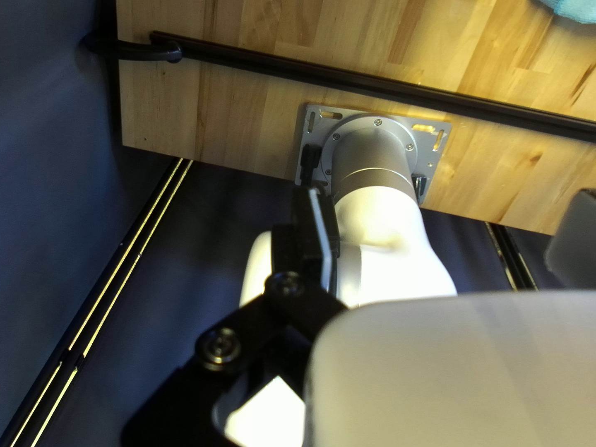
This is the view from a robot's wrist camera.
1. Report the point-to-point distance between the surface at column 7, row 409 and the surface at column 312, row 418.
Around 23.9 inches.
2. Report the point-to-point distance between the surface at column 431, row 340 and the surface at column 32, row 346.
Around 24.1 inches.
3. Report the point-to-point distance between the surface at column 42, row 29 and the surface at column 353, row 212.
Around 14.2 inches.
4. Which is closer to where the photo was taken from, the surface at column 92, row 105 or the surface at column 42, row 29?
The surface at column 42, row 29.
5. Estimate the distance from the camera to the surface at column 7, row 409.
Around 20.3 inches.
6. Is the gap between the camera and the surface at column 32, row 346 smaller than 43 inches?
Yes.
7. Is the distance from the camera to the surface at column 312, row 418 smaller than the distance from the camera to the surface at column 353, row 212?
Yes.
